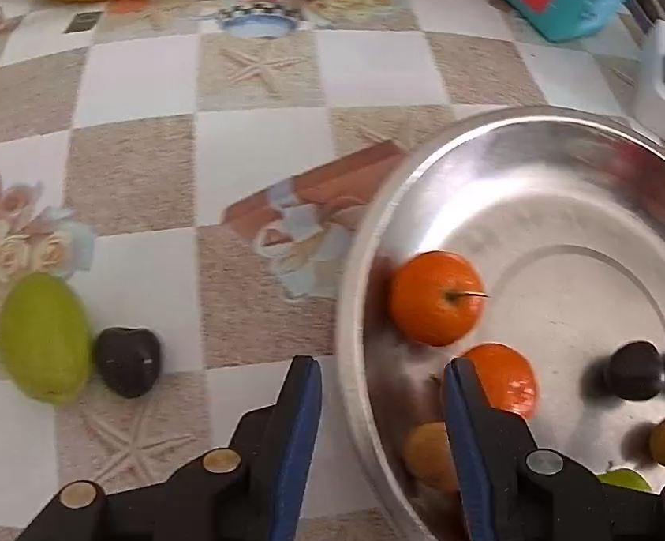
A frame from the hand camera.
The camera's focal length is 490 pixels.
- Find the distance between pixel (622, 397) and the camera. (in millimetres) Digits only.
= 179
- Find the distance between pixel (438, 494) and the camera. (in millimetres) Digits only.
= 157
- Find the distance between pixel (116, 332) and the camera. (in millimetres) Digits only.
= 167
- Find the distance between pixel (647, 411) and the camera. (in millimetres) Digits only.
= 191
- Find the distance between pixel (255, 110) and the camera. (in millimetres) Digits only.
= 231
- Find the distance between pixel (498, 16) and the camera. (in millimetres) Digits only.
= 289
